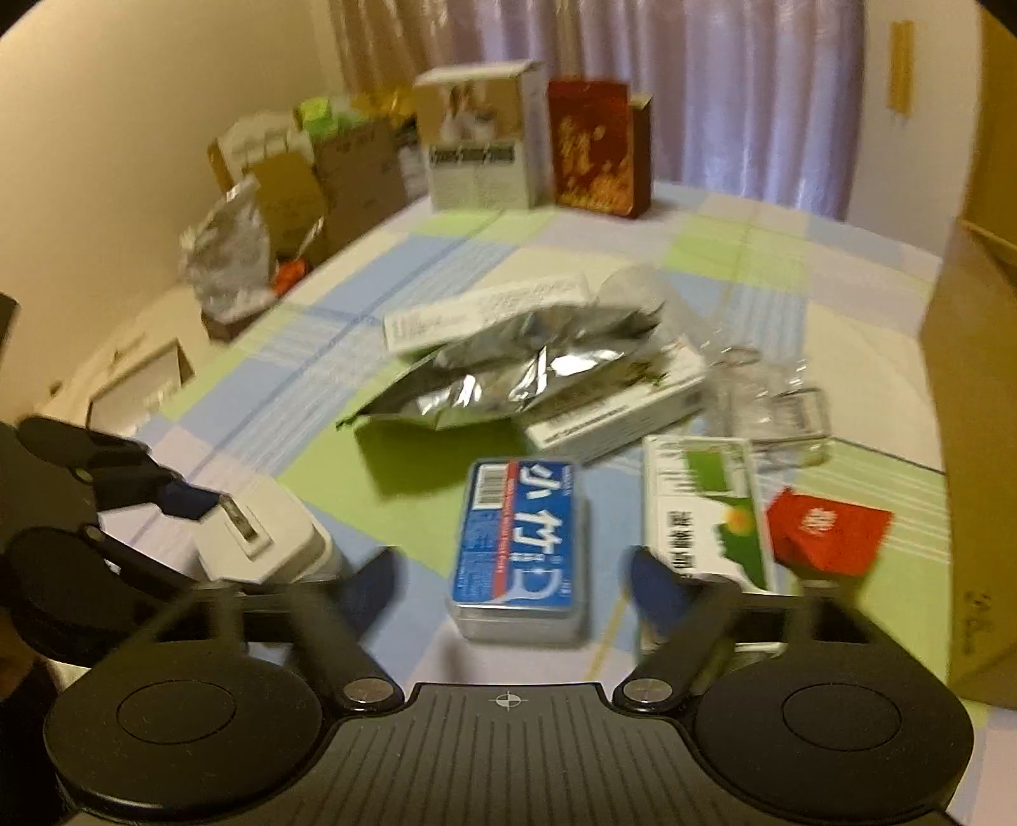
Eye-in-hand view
Measured side to side, is the blue label seen at column 517, row 540 larger than 21 millimetres? Return a boolean.
true
Could you check which is nearer to the camera, the cardboard box seen at column 482, row 115 or the blue label seen at column 517, row 540?
the blue label
The blue label seen at column 517, row 540 and the cardboard box seen at column 482, row 115: distance?
480 millimetres
